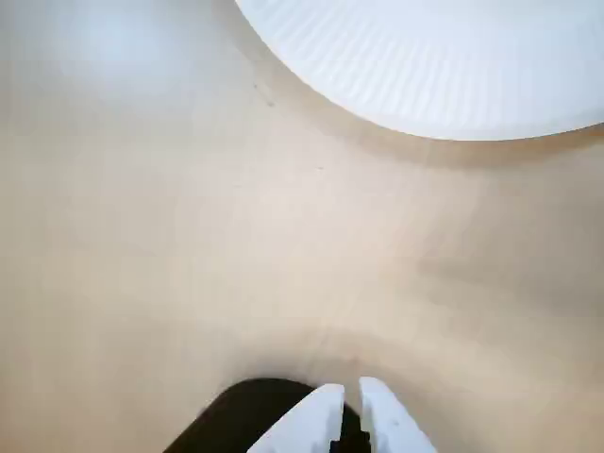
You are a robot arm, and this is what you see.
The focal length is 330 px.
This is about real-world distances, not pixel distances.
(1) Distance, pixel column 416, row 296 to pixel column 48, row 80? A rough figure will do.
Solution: 19 cm.
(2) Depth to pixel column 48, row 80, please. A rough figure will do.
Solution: 15 cm.
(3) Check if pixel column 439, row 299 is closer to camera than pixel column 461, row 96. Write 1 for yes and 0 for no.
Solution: 0
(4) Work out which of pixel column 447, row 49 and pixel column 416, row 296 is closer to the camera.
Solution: Pixel column 447, row 49.
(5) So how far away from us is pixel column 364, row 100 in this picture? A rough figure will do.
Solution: 11 cm.
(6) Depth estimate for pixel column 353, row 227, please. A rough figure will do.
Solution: 14 cm.
